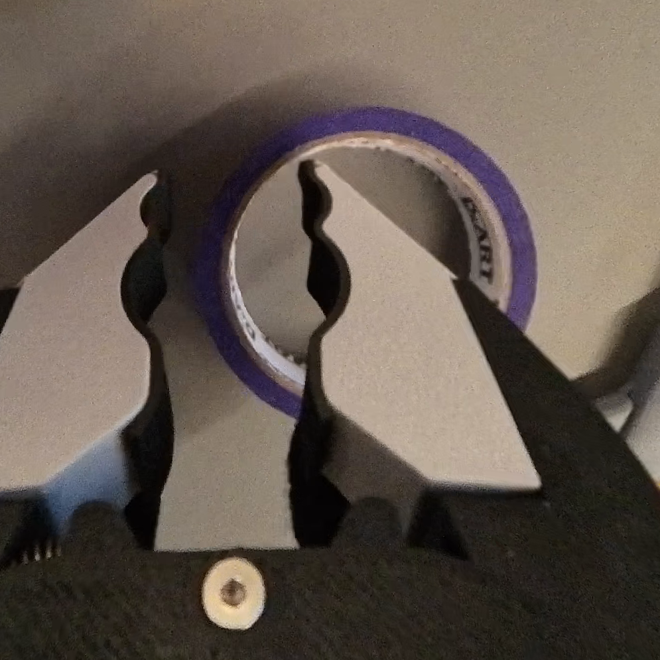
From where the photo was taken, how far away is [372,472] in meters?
0.074

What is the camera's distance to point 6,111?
15.1 centimetres

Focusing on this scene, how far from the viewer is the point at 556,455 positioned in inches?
3.02

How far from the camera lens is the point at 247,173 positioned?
146 millimetres

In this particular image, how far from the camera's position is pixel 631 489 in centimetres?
7.5

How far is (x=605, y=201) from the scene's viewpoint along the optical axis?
183 mm

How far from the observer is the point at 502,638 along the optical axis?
0.187 ft

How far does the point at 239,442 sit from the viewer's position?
0.192 m
